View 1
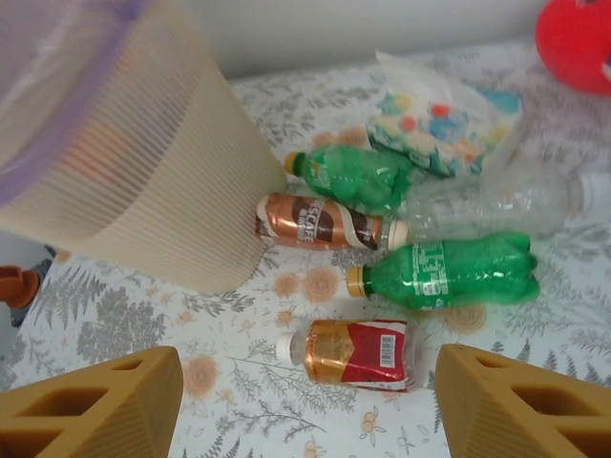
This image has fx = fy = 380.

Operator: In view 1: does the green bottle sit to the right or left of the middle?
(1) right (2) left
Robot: 1
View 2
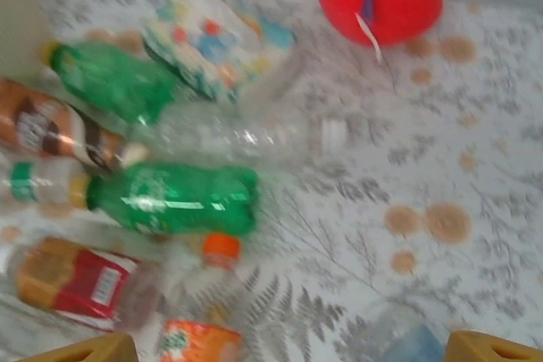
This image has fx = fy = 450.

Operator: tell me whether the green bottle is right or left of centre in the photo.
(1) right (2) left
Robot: 2
